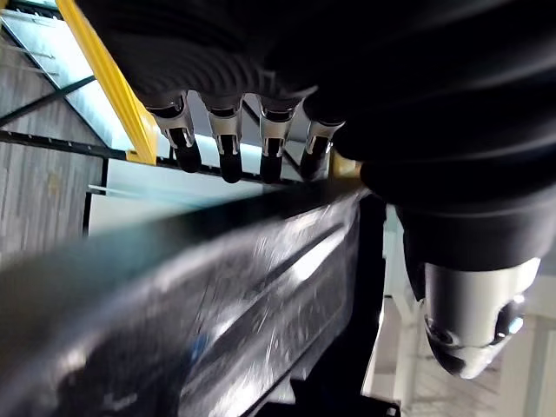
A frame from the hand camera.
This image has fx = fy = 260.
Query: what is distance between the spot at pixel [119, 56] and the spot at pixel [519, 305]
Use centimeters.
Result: around 13.1 centimeters
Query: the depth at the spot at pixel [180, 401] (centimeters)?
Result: around 13.9 centimeters
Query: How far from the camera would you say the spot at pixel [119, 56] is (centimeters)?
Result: around 6.7 centimeters
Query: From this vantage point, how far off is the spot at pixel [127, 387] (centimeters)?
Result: around 11.8 centimeters
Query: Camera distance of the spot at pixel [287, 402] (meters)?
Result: around 0.137 meters
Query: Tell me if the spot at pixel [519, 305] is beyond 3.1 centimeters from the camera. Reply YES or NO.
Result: YES
